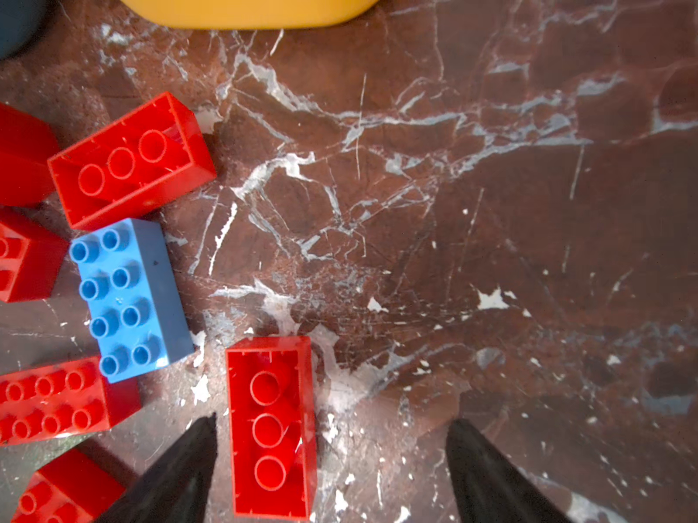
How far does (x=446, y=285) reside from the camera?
5.24 inches

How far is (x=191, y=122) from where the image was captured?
0.128 meters

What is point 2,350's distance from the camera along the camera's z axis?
14.8cm

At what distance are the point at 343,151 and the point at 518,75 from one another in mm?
79

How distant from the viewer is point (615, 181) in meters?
0.129

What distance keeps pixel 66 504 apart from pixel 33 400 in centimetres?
4.7

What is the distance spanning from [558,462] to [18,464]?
10.67 inches

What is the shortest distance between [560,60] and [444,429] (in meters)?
0.155

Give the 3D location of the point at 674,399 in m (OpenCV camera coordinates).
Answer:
(0.129, 0.052, 0.128)

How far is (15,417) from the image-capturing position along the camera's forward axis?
0.421 feet

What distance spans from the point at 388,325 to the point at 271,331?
5.5cm

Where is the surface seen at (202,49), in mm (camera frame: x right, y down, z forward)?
(-72, -97, 140)

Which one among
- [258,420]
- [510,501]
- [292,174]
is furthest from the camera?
[292,174]

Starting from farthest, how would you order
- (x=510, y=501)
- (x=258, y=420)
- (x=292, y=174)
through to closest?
(x=292, y=174) > (x=258, y=420) > (x=510, y=501)

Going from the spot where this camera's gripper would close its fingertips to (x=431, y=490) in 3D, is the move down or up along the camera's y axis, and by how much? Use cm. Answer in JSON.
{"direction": "down", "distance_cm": 4.4}

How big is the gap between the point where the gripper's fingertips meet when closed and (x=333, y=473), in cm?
6.0

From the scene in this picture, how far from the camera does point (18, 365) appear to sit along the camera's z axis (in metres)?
0.147

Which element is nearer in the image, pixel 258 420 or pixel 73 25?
pixel 258 420

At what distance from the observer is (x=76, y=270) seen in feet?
0.474

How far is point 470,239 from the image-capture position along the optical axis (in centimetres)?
13.3

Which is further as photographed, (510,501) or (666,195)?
(666,195)

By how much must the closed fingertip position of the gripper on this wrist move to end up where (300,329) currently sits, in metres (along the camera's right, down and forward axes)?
(-0.015, -0.021, 0.044)

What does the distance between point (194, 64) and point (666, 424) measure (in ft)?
0.834

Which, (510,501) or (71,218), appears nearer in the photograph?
(510,501)

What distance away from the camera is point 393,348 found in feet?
0.442

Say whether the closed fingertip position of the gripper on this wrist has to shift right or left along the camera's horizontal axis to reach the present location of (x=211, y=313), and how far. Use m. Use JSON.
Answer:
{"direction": "left", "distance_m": 0.059}

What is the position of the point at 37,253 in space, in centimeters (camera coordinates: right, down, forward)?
(-15.1, -0.4, 13.2)
